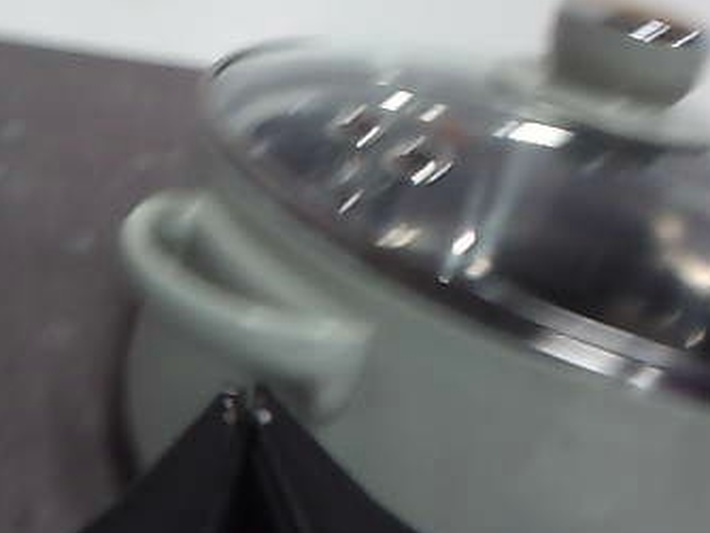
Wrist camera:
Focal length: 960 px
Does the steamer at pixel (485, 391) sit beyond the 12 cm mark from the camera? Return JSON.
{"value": true}
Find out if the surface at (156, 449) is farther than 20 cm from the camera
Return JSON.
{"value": true}
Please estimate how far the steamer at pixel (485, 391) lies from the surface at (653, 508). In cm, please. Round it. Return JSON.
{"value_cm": 5}
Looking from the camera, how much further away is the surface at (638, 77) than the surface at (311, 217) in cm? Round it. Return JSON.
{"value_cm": 5}
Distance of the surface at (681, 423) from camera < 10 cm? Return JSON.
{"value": false}
